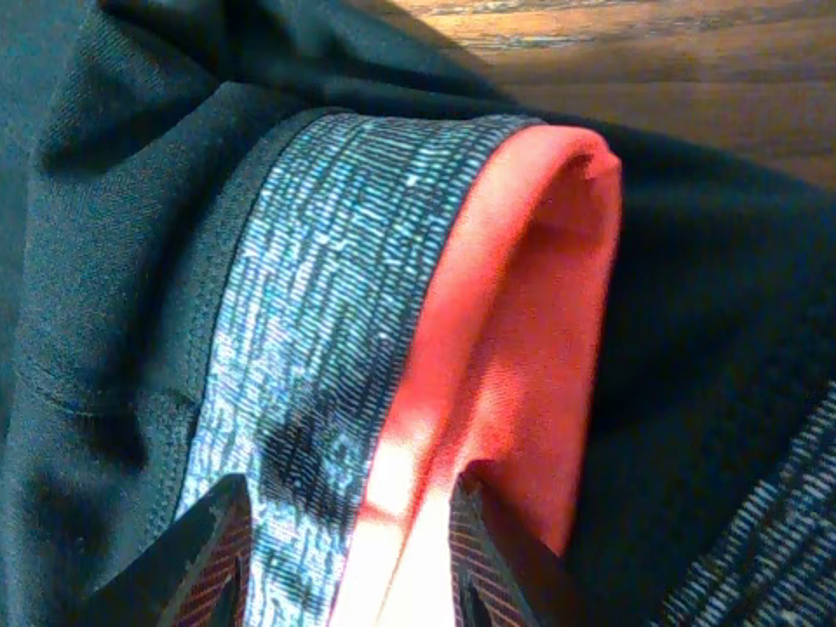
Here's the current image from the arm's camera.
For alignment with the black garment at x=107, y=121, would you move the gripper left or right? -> left
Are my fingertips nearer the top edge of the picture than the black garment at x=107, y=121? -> no
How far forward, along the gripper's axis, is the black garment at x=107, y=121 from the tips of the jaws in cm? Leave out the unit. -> 5.1
